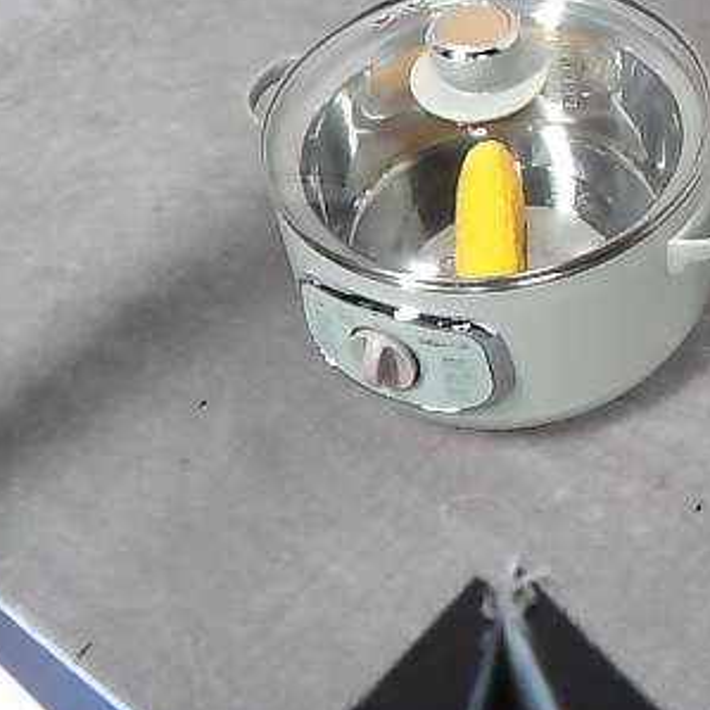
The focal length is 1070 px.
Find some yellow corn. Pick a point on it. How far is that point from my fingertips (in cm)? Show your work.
Where the fingertips would meet: at (511, 602), depth ≈ 13.4 cm
Yellow corn: at (490, 198), depth ≈ 60.3 cm
Ahead = object depth - fingertip depth = 60.3 - 13.4 = 46.9 cm
Right of the fingertips ≈ -1.3 cm
Down from the fingertips ≈ -13.8 cm
Distance = sqrt(ahead^2 + right^2 + down^2) = sqrt(46.9^2 + (-1.3)^2 + (-13.8)^2) = 48.9 cm
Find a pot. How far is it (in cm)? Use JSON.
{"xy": [618, 203], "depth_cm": 62.2}
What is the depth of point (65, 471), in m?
0.62
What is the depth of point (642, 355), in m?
0.57
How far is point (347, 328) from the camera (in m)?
0.54
